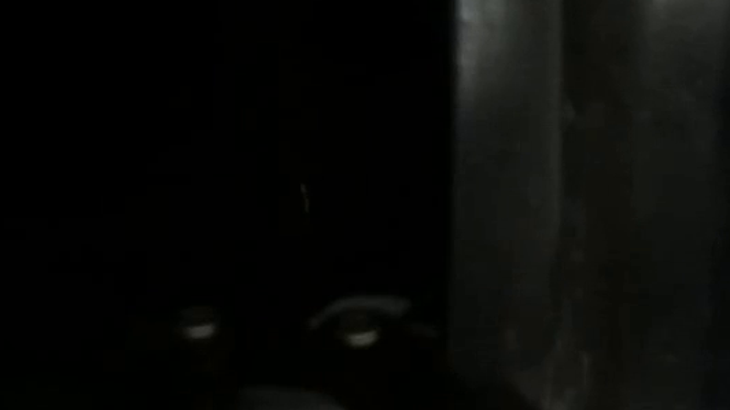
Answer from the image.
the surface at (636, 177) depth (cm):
14.1
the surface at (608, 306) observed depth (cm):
14.3
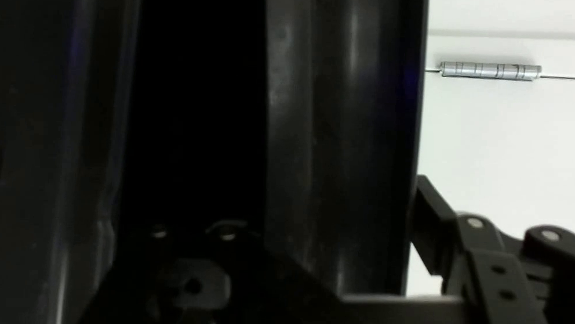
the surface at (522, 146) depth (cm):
60.3
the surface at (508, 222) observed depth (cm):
60.3
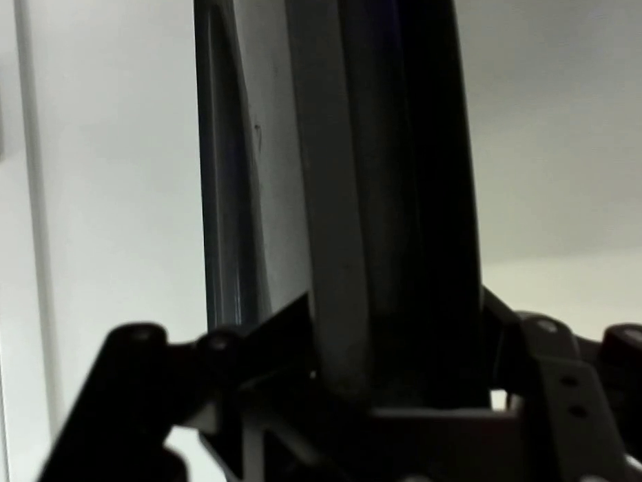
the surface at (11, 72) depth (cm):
62.9
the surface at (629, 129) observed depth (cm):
55.1
